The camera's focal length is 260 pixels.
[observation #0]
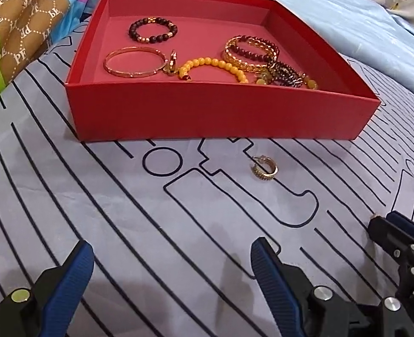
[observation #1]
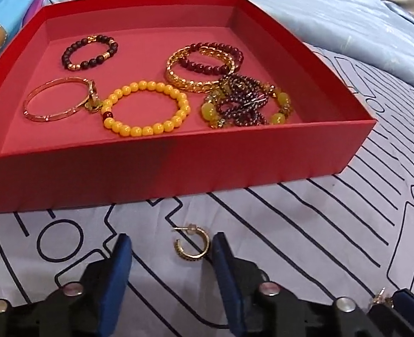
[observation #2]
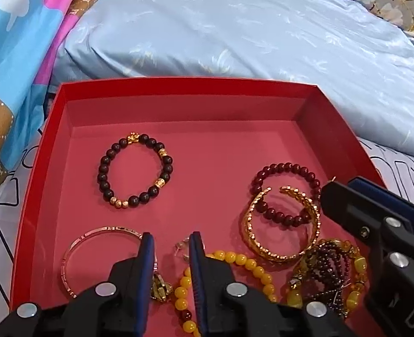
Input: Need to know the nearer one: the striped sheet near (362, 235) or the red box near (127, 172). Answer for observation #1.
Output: the red box
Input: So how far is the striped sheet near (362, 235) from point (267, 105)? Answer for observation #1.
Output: 0.121 m
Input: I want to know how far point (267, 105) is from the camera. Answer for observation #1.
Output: 0.202 m
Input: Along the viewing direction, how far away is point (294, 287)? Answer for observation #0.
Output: 0.080 m
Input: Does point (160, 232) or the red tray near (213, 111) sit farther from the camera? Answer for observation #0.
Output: the red tray near (213, 111)
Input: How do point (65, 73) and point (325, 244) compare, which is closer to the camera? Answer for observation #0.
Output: point (325, 244)
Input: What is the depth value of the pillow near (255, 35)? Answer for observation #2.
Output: 0.323 m
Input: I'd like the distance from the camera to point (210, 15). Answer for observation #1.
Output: 0.281 m
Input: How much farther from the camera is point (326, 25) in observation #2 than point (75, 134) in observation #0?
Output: 0.296 m
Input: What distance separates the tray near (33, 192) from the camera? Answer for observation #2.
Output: 0.124 m
